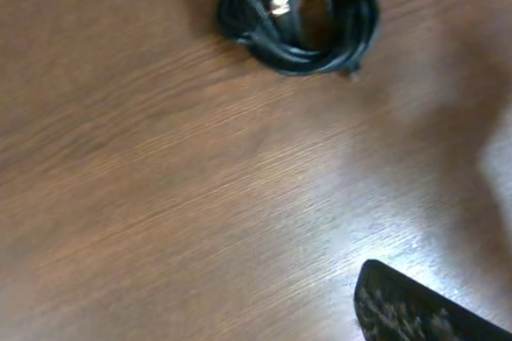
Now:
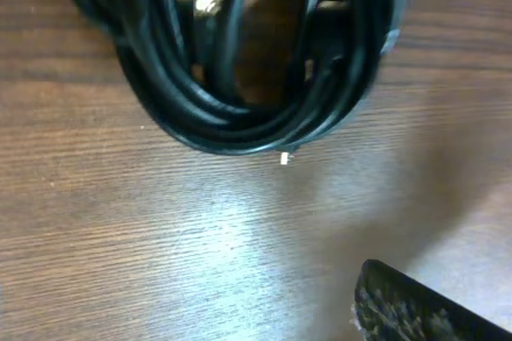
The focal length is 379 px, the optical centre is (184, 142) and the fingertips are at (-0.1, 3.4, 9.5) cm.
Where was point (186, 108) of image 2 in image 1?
[289, 59]
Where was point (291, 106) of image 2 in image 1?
[342, 41]
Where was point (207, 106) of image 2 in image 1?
[299, 54]
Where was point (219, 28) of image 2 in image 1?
[290, 18]
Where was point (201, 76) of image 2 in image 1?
[290, 43]
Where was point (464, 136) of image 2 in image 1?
[478, 27]
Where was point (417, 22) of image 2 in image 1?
out of view
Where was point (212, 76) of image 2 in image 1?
[295, 40]
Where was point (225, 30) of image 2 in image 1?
[292, 17]
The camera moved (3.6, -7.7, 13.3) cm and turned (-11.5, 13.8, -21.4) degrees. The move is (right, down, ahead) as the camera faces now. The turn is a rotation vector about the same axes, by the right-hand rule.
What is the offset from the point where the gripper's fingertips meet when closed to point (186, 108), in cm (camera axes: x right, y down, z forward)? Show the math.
Match in image 1: (289, 59)
Lens distortion: small
With the camera's turn undone = (289, 59) rotated by (11.5, -13.8, 21.4) degrees = (237, 11)
Shift in y = 11 − 108 = -97 px
Pixels from centre = 11 − 142 = -131 px
Depth = (focal length × move down − pixels from centre × move ahead) ÷ shift = (379 × (-7.7) − (-131) × 13.3) ÷ (-97) = (-2918.3 − (-1742.3)) ÷ (-97) = -1176 ÷ (-97) = 12.1 cm
Right of the camera = (x − centre x) × depth ÷ focal length = (186 − 184) × 12.1 ÷ 379 = 0.1 cm
Down from the camera = (y − centre y) × depth ÷ focal length = (108 − 142) × 12.1 ÷ 379 = -1.1 cm
From the fingertips = (right, down, depth) − fingertips = (0.1, -1.1, 12.1) − (-0.1, 3.4, 9.5) = (0.2, -4.5, 2.6) cm
Between the fingers? no
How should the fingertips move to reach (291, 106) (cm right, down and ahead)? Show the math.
Match in image 1: (342, 41)
Lens distortion: small
With the camera's turn undone = (342, 41) rotated by (11.5, -13.8, 21.4) degrees = (289, 16)
Shift in y = 16 − 106 = -90 px
Pixels from centre = 16 − 142 = -126 px
Depth = (focal length × move down − pixels from centre × move ahead) ÷ shift = (379 × (-7.7) − (-126) × 13.3) ÷ (-90) = (-2918.3 − (-1675.8)) ÷ (-90) = -1242.5 ÷ (-90) = 13.8 cm
Right of the camera = (x − centre x) × depth ÷ focal length = (291 − 184) × 13.8 ÷ 379 = 3.9 cm
Down from the camera = (y − centre y) × depth ÷ focal length = (106 − 142) × 13.8 ÷ 379 = -1.3 cm
From the fingertips = (right, down, depth) − fingertips = (3.9, -1.3, 13.8) − (-0.1, 3.4, 9.5) = (4.0, -4.7, 4.3) cm
Between the fingers? no
